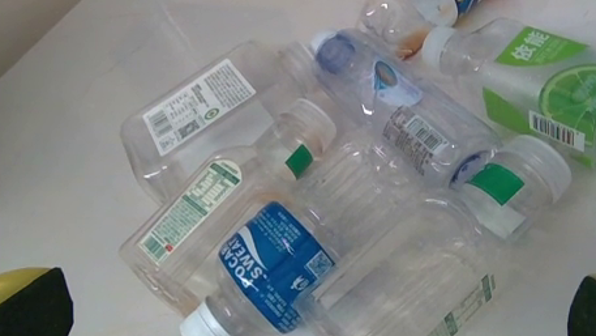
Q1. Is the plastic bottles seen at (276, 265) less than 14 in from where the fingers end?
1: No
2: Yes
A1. 2

